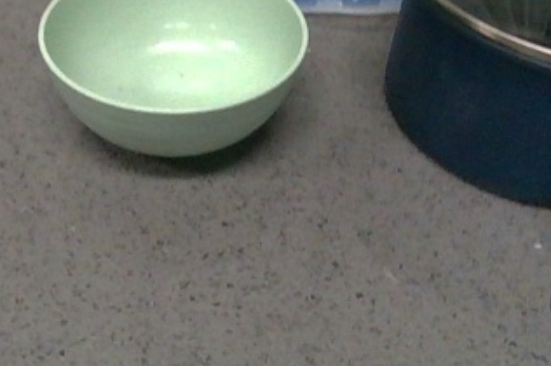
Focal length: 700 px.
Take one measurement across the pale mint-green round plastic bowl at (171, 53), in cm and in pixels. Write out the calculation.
Physical size ≈ 13.0 cm
Edges: (44, 57), (302, 57)
Size in pixels = 302 - 44 = 258 px
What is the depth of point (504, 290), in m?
0.315
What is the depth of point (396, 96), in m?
0.390
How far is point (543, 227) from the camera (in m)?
0.343
